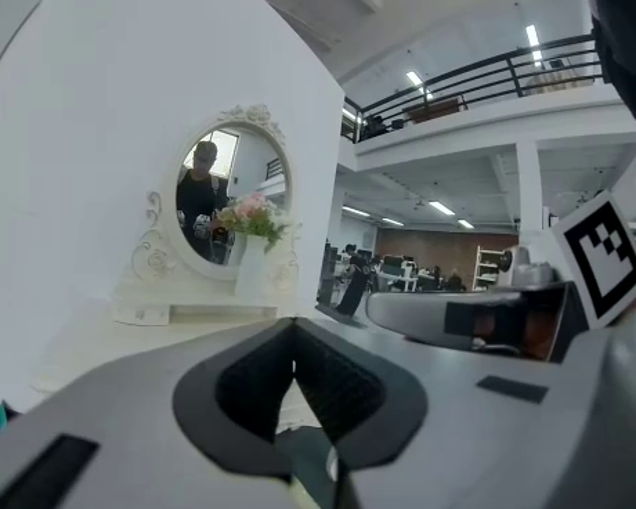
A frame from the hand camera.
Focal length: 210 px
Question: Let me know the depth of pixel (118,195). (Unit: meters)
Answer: About 0.462 meters

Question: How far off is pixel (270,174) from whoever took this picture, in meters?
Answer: About 0.793 meters

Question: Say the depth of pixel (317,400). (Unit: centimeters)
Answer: About 9.7 centimeters

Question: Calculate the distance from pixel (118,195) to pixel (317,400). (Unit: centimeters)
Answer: About 75.7 centimeters

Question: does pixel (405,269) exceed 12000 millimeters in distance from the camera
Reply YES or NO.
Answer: NO

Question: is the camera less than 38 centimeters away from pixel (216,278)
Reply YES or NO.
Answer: NO

